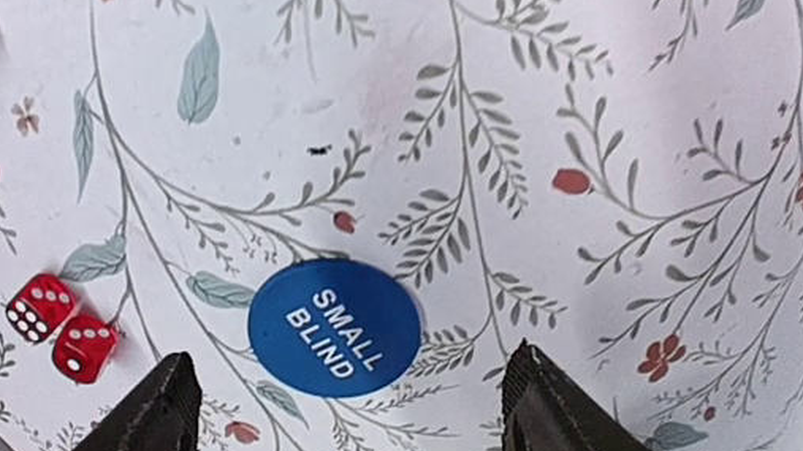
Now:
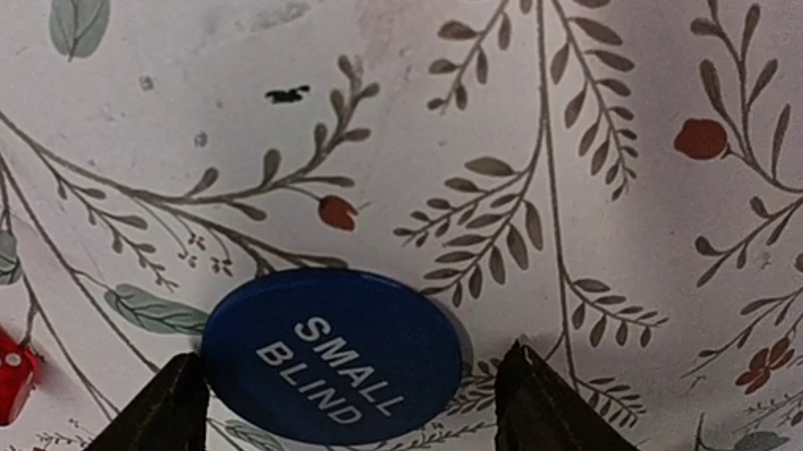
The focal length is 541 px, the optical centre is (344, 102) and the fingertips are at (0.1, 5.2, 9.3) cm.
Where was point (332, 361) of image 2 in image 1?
[335, 323]
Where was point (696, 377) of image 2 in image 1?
[600, 360]
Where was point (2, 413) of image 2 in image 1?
[91, 372]
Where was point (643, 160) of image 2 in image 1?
[532, 194]
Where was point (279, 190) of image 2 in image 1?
[311, 207]
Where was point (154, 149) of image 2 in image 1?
[236, 180]
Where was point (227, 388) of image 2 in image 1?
[264, 347]
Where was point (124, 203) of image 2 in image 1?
[211, 214]
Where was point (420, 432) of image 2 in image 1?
[395, 391]
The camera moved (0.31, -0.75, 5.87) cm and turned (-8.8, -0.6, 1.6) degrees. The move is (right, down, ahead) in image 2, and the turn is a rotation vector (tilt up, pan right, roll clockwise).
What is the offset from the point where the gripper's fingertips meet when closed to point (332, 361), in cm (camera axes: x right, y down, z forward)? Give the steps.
In image 1: (335, 323)
Lens distortion: significant, but it mostly cancels in the depth
Without the rotation = (335, 323) rotated by (8.8, 0.6, -1.6) degrees = (346, 231)
Disparity in y = 231 - 361 = -130 px
Pixels from centre = 231 - 102 = 129 px
Depth = (focal length * move down - pixels from centre * move ahead) / disparity = (541 * (-0.75) - 129 * 5.87) / (-130) = (-405.75 - 757.23) / (-130) = -1162.98 / (-130) = 8.9 cm
Right of the camera ≈ -0.2 cm
Down from the camera ≈ 4.6 cm
From the fingertips = (right, down, depth) - fingertips = (-0.2, 4.6, 8.9) - (0.1, 5.2, 9.3) = (-0.3, -0.6, -0.4) cm
Between the fingers? yes
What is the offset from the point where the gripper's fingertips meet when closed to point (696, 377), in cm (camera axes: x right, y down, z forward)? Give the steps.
In image 1: (600, 360)
Lens distortion: too large to triangulate
Depth by eye ≈ 9.6 cm
Right of the camera ≈ 8.2 cm
Down from the camera ≈ 6.4 cm
From the fingertips = (right, down, depth) - fingertips = (8.2, 6.4, 9.6) - (0.1, 5.2, 9.3) = (8.1, 1.2, 0.3) cm
Between the fingers? no
